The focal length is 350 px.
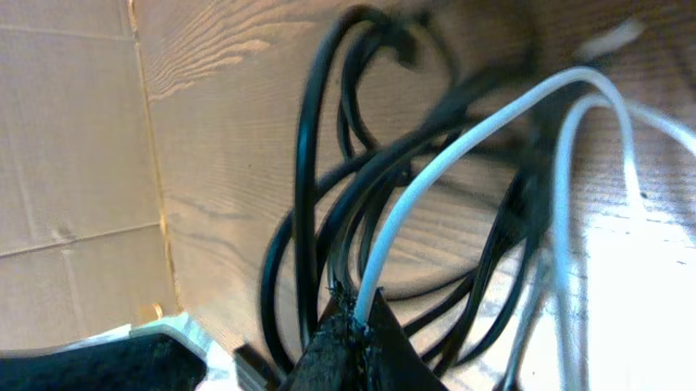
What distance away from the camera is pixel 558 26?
15.7cm

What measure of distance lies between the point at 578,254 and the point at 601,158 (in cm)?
4.7

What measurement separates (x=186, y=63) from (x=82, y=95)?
0.936ft

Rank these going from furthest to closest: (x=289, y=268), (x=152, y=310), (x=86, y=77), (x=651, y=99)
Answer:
1. (x=152, y=310)
2. (x=86, y=77)
3. (x=289, y=268)
4. (x=651, y=99)

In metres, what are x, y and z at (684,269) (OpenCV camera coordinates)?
(0.134, 0.030, 0.138)

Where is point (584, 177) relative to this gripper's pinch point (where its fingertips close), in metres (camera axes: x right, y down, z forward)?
(0.109, -0.042, 0.064)

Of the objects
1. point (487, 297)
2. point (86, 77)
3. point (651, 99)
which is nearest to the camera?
point (651, 99)

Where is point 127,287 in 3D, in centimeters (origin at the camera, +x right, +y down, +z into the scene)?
(-45.1, 19.4, 72.7)

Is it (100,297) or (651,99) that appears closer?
(651,99)

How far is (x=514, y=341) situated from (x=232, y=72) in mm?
380

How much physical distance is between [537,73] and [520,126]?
2.6 cm

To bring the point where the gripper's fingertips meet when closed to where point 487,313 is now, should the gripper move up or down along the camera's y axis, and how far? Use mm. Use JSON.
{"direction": "down", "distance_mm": 36}

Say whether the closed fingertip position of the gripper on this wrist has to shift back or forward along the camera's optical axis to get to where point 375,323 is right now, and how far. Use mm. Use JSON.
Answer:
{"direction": "back", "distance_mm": 21}

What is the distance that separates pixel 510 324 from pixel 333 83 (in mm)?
207

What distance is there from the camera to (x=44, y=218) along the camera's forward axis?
625 millimetres

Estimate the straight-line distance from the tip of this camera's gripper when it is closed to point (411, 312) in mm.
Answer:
172

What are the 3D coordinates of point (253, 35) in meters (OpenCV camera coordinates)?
(-0.092, -0.161, 0.357)

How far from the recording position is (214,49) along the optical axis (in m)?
0.431

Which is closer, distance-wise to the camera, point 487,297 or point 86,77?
point 487,297

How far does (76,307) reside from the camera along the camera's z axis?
2.198ft

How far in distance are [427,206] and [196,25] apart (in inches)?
16.30

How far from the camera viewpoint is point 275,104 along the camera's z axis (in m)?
0.346

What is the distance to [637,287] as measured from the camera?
0.494 feet

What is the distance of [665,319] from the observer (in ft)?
0.478

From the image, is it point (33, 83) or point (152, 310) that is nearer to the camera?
point (33, 83)

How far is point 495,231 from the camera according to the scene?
196mm

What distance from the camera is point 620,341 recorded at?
0.520 ft
